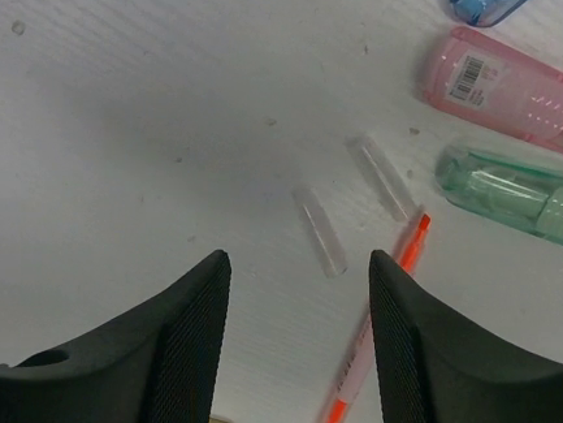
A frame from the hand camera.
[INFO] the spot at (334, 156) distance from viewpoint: 18.2 centimeters
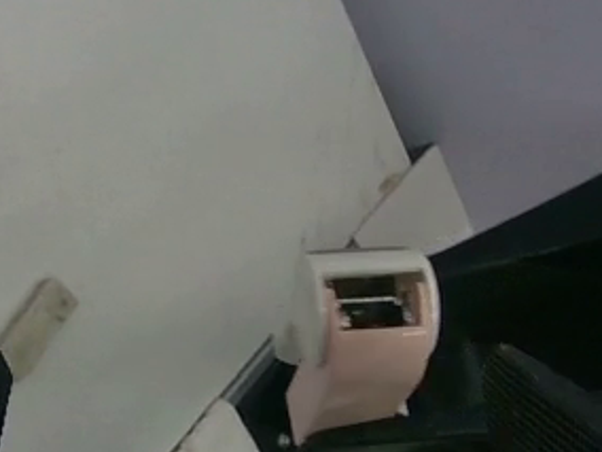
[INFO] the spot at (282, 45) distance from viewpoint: 65.0 centimeters
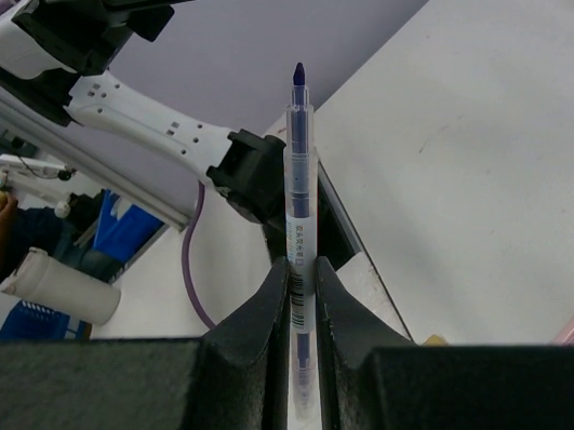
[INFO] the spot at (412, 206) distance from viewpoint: 44.8 centimeters
